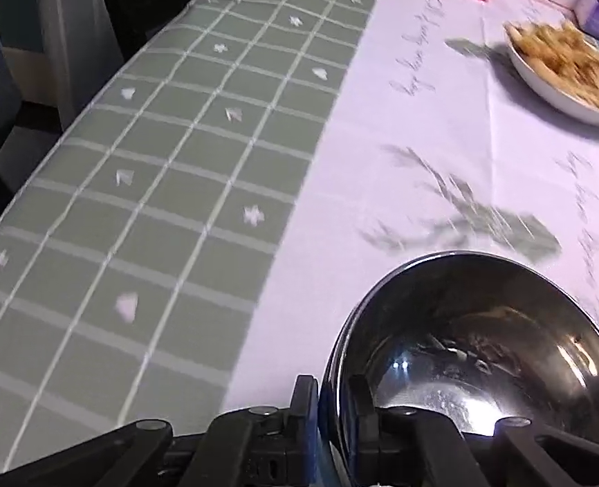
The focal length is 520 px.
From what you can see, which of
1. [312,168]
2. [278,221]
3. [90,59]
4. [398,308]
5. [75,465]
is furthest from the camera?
[90,59]

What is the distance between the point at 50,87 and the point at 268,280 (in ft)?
4.753

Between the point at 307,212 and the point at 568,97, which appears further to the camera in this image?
the point at 568,97

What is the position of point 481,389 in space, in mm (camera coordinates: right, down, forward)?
(74, 60, 195)

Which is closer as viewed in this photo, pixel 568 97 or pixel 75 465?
pixel 75 465

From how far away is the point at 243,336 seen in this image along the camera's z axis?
0.296 meters

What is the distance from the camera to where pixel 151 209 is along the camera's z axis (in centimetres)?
34.5

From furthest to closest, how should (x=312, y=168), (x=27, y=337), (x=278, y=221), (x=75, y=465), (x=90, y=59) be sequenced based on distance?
(x=90, y=59)
(x=312, y=168)
(x=278, y=221)
(x=27, y=337)
(x=75, y=465)

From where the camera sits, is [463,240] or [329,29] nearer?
[463,240]

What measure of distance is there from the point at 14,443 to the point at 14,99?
0.317 metres

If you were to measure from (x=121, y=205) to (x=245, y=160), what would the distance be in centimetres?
10.0

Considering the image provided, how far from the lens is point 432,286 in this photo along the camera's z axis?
191 millimetres

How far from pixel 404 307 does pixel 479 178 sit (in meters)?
0.263

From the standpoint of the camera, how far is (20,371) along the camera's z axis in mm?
259

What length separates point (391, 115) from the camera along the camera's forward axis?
449 millimetres

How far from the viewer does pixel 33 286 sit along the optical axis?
0.968 feet

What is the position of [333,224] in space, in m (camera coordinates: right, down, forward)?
(0.024, -0.013, 0.358)

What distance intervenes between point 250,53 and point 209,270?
25.9cm

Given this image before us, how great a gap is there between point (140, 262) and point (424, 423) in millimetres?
254

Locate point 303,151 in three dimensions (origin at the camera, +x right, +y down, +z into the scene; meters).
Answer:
(0.003, -0.072, 0.401)

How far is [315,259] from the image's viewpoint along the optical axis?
33.7cm

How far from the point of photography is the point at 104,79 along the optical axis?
127.1cm

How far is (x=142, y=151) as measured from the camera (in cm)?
38.0
